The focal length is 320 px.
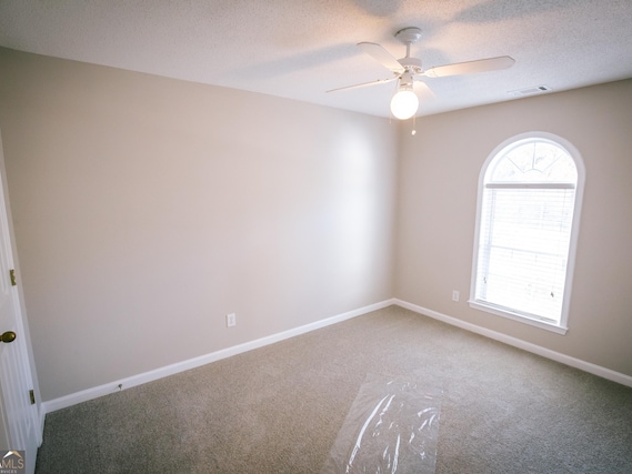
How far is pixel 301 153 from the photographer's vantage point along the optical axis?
341 cm

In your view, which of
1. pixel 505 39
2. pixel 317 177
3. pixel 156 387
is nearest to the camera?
pixel 505 39

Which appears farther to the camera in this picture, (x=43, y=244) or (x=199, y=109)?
(x=199, y=109)

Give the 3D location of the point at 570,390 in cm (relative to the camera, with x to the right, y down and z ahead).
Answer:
(210, 127, 267)

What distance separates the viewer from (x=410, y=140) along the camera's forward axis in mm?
4225

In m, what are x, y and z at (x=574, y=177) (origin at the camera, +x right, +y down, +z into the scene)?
(2.38, -0.55, 2.99)

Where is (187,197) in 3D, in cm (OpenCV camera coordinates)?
(-112, -35, 275)

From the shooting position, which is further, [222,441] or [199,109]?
[199,109]

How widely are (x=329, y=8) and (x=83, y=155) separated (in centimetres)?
198

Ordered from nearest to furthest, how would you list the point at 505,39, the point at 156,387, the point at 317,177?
the point at 505,39
the point at 156,387
the point at 317,177

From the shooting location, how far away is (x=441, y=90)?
2.88m

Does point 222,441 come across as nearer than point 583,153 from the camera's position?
Yes

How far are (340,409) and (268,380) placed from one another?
704 millimetres

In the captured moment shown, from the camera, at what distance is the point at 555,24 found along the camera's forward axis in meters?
1.74

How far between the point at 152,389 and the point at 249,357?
87 centimetres

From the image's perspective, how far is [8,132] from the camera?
80.0 inches

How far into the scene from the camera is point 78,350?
2.40 meters

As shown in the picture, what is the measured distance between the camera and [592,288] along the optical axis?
2.90 meters

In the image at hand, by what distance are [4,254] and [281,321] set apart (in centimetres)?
237

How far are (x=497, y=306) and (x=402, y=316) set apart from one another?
1102 mm

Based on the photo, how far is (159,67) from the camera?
7.72 ft

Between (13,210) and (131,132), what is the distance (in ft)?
3.07

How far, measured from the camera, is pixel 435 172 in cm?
399
